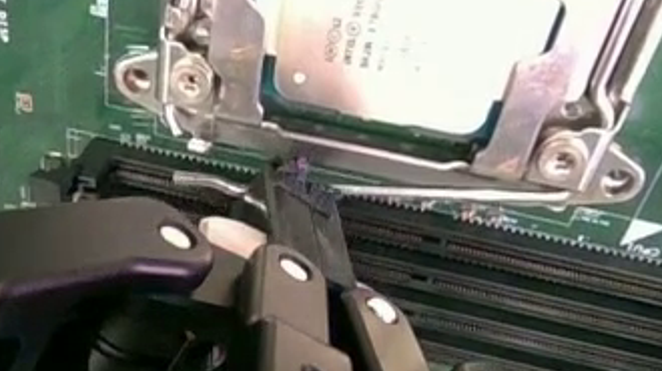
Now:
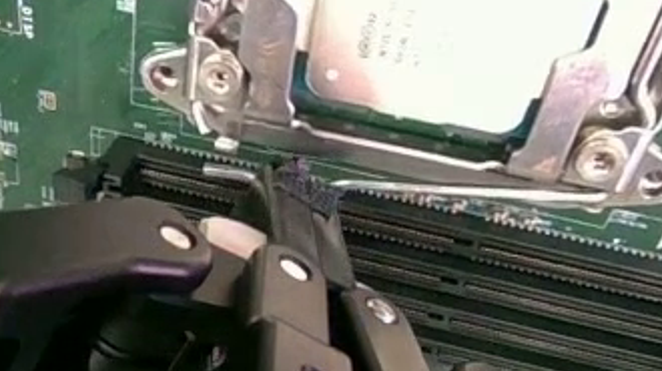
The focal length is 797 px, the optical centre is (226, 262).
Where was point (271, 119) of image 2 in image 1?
[242, 120]
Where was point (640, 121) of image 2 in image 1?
[600, 122]
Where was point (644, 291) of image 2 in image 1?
[609, 287]
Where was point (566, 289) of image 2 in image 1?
[533, 285]
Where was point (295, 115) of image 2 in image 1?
[265, 116]
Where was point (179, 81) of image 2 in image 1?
[152, 83]
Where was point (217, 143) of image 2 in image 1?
[190, 144]
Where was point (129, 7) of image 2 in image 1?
[102, 11]
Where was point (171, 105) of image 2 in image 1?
[145, 107]
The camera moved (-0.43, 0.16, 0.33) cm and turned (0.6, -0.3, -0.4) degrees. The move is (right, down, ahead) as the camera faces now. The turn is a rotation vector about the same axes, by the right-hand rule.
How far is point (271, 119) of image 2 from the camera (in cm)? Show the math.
Match in image 1: (242, 120)
Lens distortion: small
Corrected for the turn = (242, 120) rotated by (-0.6, 0.3, 0.4) degrees = (247, 129)
Disparity in x = 247 - 271 = -24 px
Pixels from centre = 247 - 226 = 21 px
Depth = (focal length * move right - pixels from centre * move ahead) / disparity = (797 * (-0.43) - 21 * 0.33) / (-24) = (-342.71 - 6.93) / (-24) = -349.64 / (-24) = 14.6 cm
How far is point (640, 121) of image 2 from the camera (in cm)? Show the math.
Match in image 1: (600, 122)
Lens distortion: small
Corrected for the turn = (600, 122) rotated by (-0.6, 0.3, 0.4) degrees = (605, 133)
Disparity in x = 605 - 640 = -35 px
Pixels from centre = 605 - 226 = 379 px
Depth = (focal length * move right - pixels from centre * move ahead) / disparity = (797 * (-0.43) - 379 * 0.33) / (-35) = (-342.71 - 125.07) / (-35) = -467.78 / (-35) = 13.4 cm
